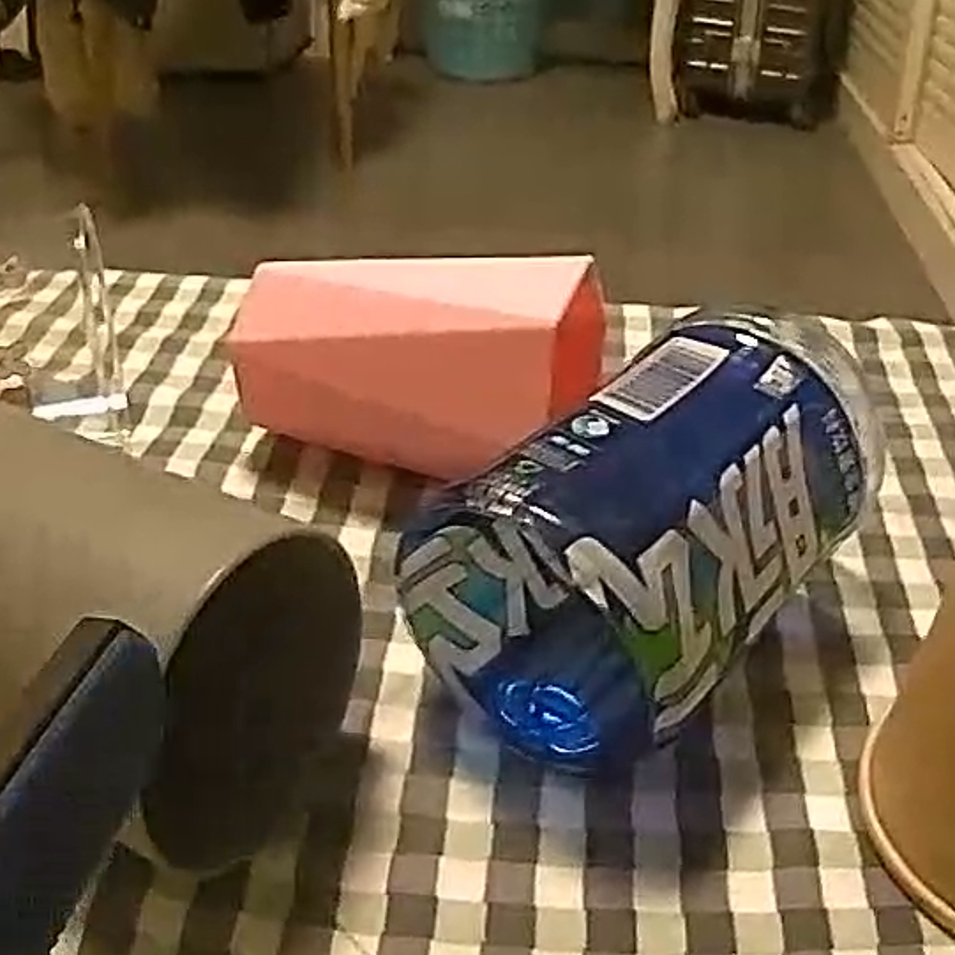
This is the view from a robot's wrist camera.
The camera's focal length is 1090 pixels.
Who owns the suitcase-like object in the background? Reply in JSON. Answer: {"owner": null, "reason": "can't tell from a photo"}
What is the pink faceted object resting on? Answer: It is resting on a checkered cloth.
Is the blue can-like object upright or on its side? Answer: It is lying on its side.
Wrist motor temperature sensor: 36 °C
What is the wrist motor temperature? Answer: 36 °C
the blue can-like cup at pixel x=643, y=530 how wide
Use a full sentence. Answer: In reality, the blue can-like cup at pixel x=643, y=530 is 0.061 m wide.
